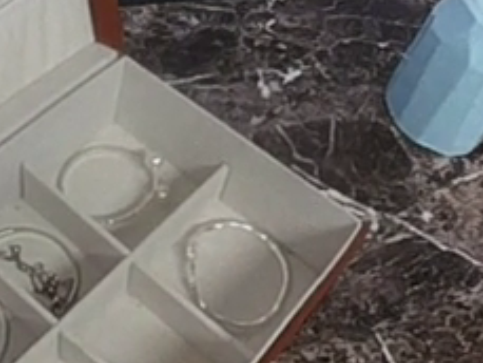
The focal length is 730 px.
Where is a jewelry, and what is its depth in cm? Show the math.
Pixel: (201, 231)
Edge pixels: (184, 274), (290, 274)
Apparent size = 290 - 184 = 106 px
Real size ≈ 6.1 cm
Distance from the camera = focal length × real size / apparent size = 730 × 6.1 / 106 = 42.0 cm
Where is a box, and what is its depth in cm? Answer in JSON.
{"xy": [51, 266], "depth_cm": 37.9}
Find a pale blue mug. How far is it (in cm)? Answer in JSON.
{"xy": [454, 83], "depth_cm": 46.1}
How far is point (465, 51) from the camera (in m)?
0.447
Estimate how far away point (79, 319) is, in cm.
34.5
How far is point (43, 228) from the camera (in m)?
0.392
